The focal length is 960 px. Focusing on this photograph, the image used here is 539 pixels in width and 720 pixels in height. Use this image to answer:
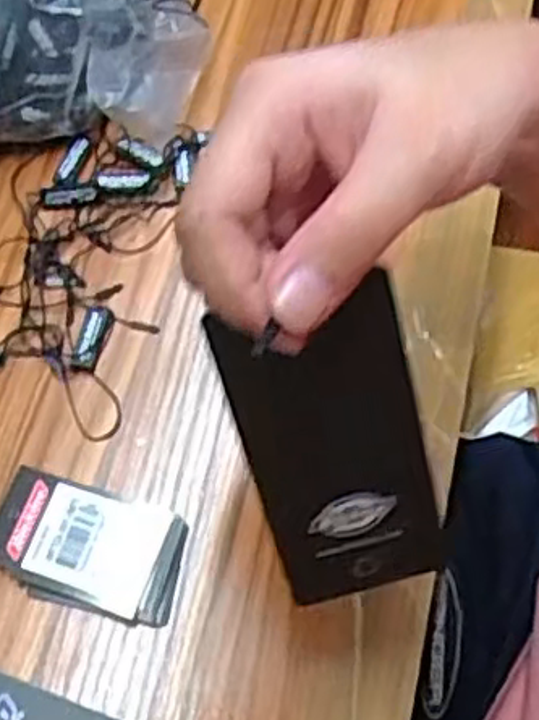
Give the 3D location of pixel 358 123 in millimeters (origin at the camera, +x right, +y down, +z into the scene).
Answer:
(22, -58, 236)

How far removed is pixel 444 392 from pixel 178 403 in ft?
0.362

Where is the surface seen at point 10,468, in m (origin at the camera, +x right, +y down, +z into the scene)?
(-0.100, 0.042, 0.367)

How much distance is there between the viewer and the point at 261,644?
34.4cm

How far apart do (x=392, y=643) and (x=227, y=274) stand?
17.8 cm

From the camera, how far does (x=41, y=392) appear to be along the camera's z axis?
38.5 centimetres

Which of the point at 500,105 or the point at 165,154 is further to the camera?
the point at 165,154

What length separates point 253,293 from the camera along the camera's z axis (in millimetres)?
224

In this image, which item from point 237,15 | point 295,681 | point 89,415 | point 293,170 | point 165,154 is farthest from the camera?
point 237,15

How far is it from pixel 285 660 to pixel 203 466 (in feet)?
0.257

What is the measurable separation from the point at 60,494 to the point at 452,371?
0.549 ft

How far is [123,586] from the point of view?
34.7 centimetres

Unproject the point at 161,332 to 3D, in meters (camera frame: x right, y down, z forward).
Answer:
(-0.046, -0.012, 0.400)

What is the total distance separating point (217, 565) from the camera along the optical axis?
356 mm

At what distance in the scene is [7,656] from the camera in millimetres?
336

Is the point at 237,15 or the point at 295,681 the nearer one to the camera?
the point at 295,681

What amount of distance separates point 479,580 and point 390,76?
0.255m

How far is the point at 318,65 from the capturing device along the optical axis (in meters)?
0.235

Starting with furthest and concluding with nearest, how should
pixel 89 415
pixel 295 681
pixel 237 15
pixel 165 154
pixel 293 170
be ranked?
pixel 237 15, pixel 165 154, pixel 89 415, pixel 295 681, pixel 293 170

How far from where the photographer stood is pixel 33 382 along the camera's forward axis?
0.386m

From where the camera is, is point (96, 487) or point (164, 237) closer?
point (96, 487)

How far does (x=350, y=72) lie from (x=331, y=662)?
206 mm

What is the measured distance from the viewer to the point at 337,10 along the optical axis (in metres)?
0.500
